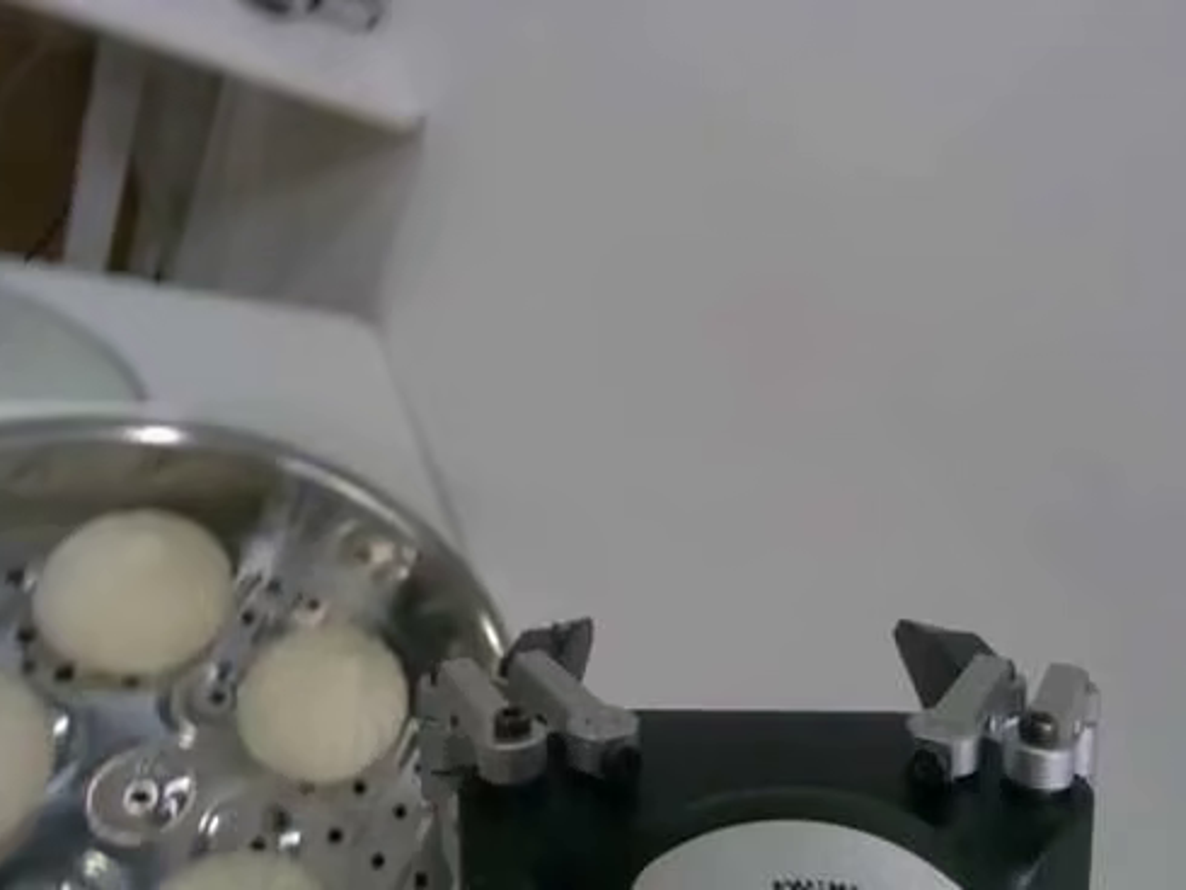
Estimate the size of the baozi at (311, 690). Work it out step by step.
True size ≈ 7.3 cm
Endpoints: (274, 644), (369, 763)
Size in pixels = sqrt((369 - 274)^2 + (763 - 644)^2) = 152 px
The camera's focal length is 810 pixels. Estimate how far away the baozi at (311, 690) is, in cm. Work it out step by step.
Distance = focal length * true size / size in pixels = 810 * 7.3 / 152 = 38.9 cm
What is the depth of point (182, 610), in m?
0.36
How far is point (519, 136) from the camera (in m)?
0.67
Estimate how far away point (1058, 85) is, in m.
0.34
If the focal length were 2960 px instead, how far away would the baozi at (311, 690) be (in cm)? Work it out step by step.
Distance = focal length * true size / size in pixels = 2960 * 7.3 / 152 = 142.2 cm
